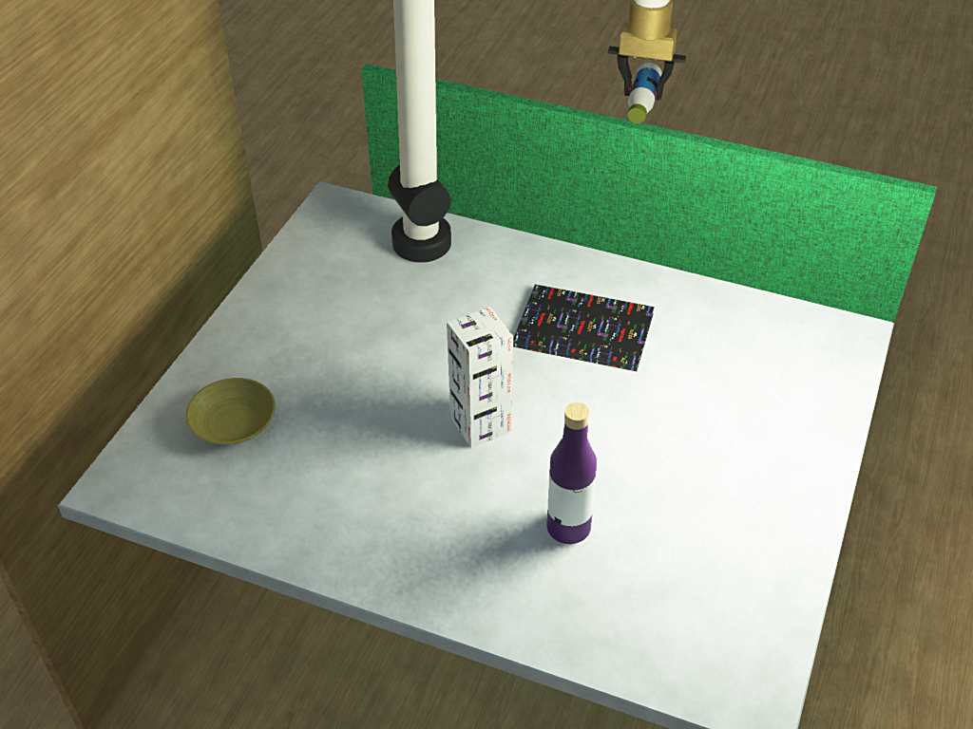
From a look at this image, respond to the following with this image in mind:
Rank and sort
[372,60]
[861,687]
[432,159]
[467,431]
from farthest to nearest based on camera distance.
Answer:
[372,60] > [861,687] > [432,159] > [467,431]

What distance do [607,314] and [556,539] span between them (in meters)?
0.435

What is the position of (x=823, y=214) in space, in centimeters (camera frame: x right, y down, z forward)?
(57.7, -25.8, 209.7)

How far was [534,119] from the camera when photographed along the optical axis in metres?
2.190

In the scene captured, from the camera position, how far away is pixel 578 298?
1.948 meters

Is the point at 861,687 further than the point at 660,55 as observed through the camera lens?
Yes

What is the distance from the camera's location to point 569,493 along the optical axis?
155.4 centimetres

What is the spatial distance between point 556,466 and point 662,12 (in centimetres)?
81.3

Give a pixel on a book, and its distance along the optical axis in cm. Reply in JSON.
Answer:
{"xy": [584, 327], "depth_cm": 190.0}

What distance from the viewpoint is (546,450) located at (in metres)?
1.747

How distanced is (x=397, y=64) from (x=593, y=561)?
77.9 cm

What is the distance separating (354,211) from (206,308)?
35.0cm

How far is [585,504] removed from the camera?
5.180 ft

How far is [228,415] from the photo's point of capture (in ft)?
5.880

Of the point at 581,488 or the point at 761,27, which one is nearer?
the point at 581,488

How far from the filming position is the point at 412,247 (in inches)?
79.18

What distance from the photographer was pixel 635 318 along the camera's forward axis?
1915 millimetres

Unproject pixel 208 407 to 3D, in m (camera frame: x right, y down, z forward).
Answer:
(-0.408, 0.063, 1.795)

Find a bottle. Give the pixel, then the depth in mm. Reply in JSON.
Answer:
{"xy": [643, 92], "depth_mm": 2047}
